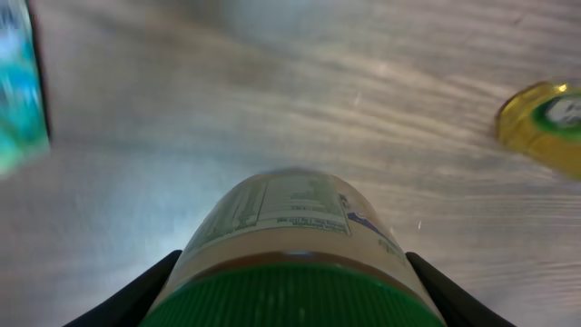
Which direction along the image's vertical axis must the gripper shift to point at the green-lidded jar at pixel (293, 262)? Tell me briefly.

Up from the camera's view.

